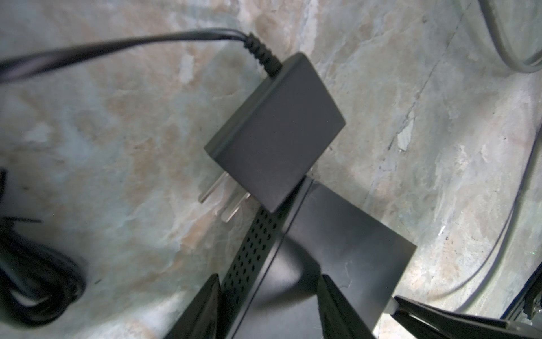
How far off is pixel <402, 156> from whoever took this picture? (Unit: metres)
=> About 0.138m from the camera.
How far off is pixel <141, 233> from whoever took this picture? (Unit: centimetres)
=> Roughly 8.3cm from the viewpoint.
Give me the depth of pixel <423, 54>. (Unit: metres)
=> Pixel <423, 54> sits about 0.125m away.
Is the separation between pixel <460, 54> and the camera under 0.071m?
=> No.
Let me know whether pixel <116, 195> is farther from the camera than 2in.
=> Yes.
